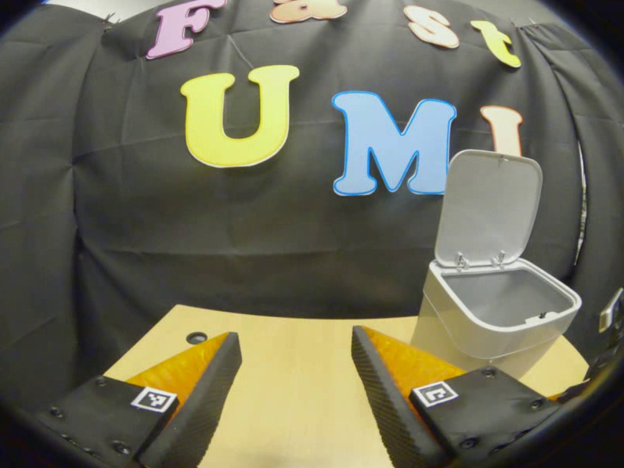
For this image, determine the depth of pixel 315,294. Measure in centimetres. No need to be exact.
76 cm
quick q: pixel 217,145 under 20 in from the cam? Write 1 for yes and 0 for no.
0
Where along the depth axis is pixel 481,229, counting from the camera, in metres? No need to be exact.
0.35 m
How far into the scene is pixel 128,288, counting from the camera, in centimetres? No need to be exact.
76 cm
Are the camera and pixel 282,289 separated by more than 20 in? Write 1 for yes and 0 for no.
1
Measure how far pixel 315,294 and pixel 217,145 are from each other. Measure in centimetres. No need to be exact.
59 cm
